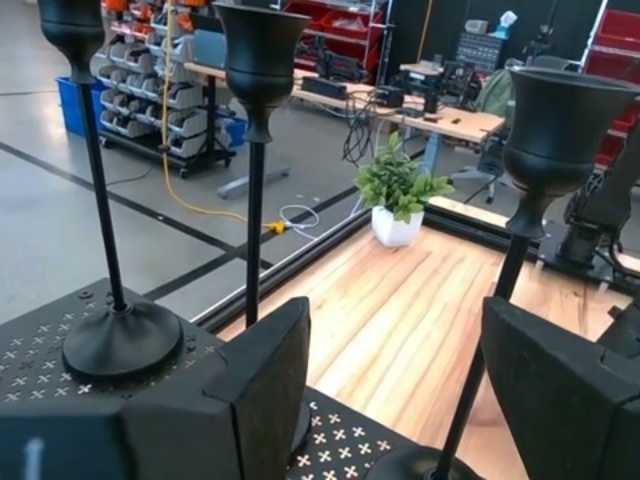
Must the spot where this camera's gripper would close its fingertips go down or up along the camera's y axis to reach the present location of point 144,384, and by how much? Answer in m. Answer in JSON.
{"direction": "down", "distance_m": 0.066}

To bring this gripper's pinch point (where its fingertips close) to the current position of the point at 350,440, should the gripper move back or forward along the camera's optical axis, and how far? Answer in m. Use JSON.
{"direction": "forward", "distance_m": 0.133}

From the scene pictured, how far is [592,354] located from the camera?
0.068m

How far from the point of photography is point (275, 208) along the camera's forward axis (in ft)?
9.316

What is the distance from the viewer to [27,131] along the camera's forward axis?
3.517 m

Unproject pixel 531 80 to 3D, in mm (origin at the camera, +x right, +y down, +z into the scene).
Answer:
(53, -40, 104)

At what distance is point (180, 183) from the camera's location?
301.6 centimetres

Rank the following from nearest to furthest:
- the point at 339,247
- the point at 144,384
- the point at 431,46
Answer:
the point at 144,384 < the point at 339,247 < the point at 431,46

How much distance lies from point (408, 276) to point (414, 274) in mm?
15

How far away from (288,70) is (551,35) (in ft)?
13.910

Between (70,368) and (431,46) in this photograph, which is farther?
(431,46)

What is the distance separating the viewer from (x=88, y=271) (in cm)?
204.2

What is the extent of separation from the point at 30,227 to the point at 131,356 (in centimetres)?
245.4

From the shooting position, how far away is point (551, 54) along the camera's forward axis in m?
3.540

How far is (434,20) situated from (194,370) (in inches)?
181.50

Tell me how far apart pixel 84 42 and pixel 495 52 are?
13.628 ft

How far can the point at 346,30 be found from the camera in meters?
4.180

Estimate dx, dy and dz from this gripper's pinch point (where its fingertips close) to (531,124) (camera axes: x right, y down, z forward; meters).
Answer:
(0.035, -0.050, 0.000)

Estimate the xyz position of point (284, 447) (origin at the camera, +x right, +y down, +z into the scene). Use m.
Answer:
(-0.007, 0.040, 0.085)

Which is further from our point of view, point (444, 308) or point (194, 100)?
point (194, 100)

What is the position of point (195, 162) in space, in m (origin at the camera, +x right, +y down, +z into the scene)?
(-0.866, -0.547, 3.122)

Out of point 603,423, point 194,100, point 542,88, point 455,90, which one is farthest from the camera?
point 194,100

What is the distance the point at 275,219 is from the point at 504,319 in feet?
8.656

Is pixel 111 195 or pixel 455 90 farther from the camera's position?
pixel 111 195

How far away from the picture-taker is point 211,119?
3076 mm

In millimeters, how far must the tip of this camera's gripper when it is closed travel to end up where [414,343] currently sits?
441

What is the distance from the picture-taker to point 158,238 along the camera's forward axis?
92.64 inches
